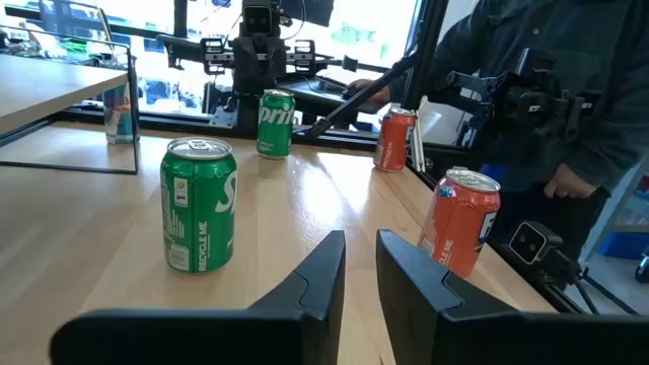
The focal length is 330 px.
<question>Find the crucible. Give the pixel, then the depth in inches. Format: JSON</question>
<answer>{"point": null, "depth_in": null}</answer>
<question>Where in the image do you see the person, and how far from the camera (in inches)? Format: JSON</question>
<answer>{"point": [598, 61], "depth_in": 25.4}</answer>
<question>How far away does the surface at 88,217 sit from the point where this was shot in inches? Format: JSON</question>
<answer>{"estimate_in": 14.7}</answer>
